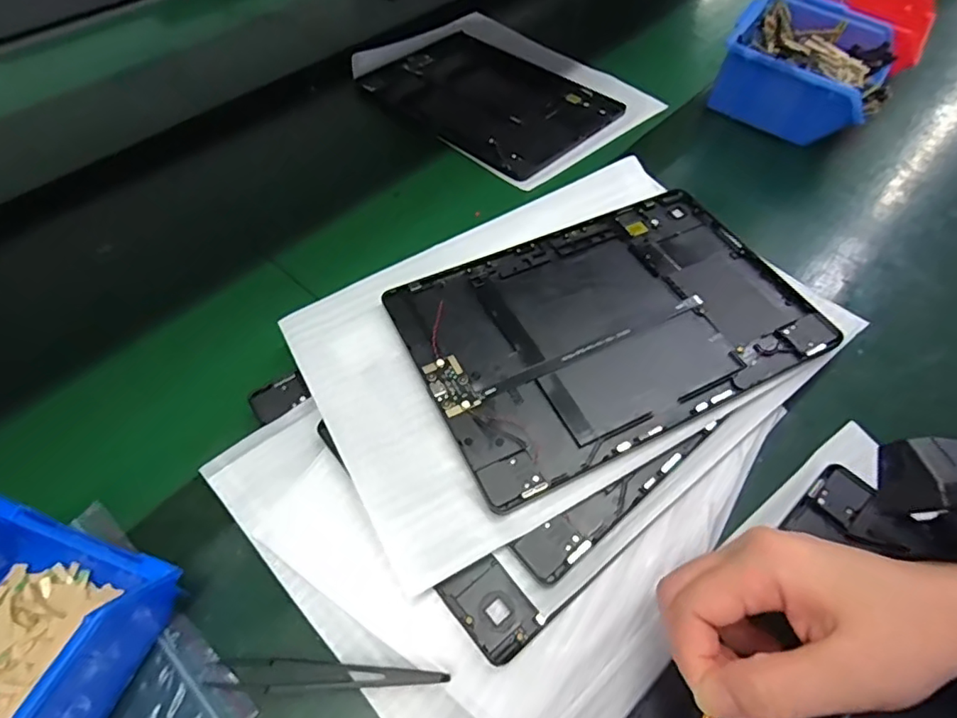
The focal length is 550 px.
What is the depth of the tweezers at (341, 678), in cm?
25.0
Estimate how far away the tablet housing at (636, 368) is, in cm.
34.6
